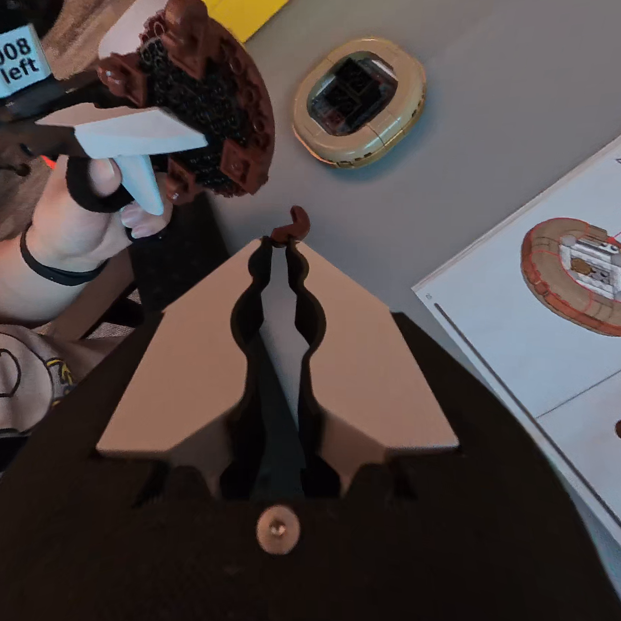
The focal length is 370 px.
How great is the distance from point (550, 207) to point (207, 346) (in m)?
0.233

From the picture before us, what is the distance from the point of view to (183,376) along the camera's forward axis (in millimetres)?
78

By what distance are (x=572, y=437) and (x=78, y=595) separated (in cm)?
23.5

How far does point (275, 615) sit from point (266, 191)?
0.307 metres

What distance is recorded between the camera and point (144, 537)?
0.168 ft

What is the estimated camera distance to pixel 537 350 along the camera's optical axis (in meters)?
0.223

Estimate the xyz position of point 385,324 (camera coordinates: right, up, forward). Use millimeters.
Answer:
(18, -3, 94)

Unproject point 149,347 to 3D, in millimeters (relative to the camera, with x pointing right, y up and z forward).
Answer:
(-38, -8, 84)

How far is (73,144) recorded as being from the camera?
160 millimetres

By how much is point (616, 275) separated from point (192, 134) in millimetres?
232

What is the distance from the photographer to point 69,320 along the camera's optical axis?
54.0 centimetres

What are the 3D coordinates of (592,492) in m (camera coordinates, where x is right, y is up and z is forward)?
(0.138, -0.088, 0.204)

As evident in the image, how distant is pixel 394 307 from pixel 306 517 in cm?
21.5

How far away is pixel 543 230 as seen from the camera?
0.751 feet

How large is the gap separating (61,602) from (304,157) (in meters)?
0.310

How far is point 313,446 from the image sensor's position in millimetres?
79

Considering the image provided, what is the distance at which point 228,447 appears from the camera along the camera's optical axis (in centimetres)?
7.3

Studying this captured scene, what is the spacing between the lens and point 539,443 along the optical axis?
218mm
